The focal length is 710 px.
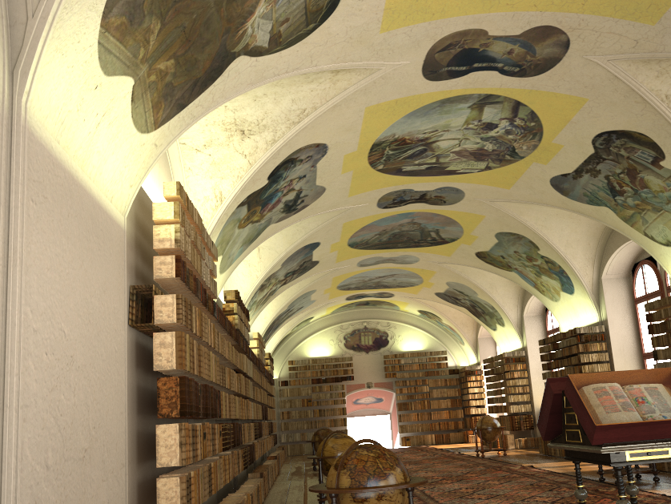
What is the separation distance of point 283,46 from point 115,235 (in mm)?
3462

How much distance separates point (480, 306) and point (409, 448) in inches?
331

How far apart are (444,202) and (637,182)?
587 cm

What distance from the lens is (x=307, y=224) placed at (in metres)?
19.7

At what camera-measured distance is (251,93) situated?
451 inches

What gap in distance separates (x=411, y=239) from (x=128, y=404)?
16767 mm

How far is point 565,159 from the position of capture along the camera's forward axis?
626 inches

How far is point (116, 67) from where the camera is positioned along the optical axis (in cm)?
684

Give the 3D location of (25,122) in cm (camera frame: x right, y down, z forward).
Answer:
(-236, -98, 549)

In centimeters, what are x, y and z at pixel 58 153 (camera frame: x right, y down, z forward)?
(-239, -85, 624)

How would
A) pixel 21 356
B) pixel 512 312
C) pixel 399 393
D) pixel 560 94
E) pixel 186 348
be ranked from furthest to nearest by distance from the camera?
1. pixel 399 393
2. pixel 512 312
3. pixel 560 94
4. pixel 186 348
5. pixel 21 356

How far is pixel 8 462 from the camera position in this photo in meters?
4.85

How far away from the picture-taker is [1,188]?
516 centimetres

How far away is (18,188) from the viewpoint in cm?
530

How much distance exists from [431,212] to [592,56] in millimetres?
9583

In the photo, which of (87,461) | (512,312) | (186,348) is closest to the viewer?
(87,461)

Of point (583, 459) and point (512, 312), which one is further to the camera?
point (512, 312)

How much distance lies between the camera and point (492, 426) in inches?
968

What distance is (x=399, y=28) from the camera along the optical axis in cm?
1062

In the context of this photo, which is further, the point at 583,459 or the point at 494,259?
the point at 494,259

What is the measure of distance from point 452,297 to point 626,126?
739 inches

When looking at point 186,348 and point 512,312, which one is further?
point 512,312

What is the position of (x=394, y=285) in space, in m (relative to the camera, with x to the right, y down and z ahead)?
(2.70, 1.54, 32.45)
